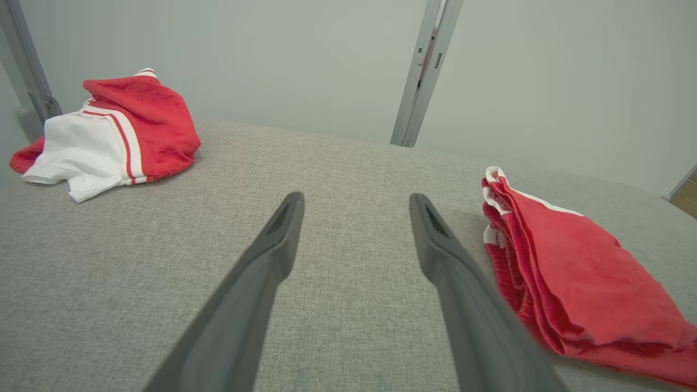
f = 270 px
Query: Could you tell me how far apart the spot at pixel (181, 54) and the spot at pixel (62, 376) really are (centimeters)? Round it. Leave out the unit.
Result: 72
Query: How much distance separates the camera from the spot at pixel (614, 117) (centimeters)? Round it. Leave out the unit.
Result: 72
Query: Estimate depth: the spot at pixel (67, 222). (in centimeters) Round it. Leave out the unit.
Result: 22
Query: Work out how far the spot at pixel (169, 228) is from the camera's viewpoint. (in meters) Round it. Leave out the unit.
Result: 0.23
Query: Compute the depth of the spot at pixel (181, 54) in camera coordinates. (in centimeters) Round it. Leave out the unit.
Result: 65
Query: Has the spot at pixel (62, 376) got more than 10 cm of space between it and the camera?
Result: Yes.
